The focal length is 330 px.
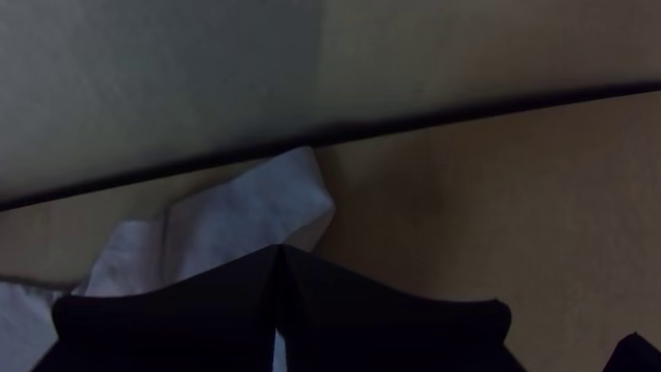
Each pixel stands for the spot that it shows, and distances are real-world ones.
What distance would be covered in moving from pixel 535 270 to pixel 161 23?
0.199 m

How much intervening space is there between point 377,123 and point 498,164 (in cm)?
7.1

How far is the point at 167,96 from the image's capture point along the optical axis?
0.136 meters

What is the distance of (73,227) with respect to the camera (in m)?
0.192

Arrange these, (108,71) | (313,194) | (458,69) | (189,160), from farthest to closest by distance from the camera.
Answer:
(189,160) → (313,194) → (458,69) → (108,71)

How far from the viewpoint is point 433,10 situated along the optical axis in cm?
10.8

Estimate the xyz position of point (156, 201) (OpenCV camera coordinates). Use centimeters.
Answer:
(-10.8, 1.1, 18.5)

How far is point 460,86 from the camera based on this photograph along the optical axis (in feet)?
0.507

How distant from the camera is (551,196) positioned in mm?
147

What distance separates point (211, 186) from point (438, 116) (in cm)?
13.8

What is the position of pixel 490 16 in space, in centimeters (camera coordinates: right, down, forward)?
(6.9, -6.7, 11.0)

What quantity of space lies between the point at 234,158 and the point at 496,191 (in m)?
0.154

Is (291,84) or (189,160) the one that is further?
(189,160)

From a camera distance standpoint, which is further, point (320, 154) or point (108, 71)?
point (320, 154)

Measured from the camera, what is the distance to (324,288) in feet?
0.204

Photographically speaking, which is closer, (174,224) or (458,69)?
(458,69)

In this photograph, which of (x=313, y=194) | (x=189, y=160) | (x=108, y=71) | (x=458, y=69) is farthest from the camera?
(x=189, y=160)

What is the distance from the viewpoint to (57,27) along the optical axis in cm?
8.1

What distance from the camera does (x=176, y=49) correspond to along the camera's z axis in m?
0.110

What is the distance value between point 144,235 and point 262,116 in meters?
0.090

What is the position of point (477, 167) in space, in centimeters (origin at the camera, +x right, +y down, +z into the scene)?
(7.7, -0.9, 15.9)

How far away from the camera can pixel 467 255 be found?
147 mm

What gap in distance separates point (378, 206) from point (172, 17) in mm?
126
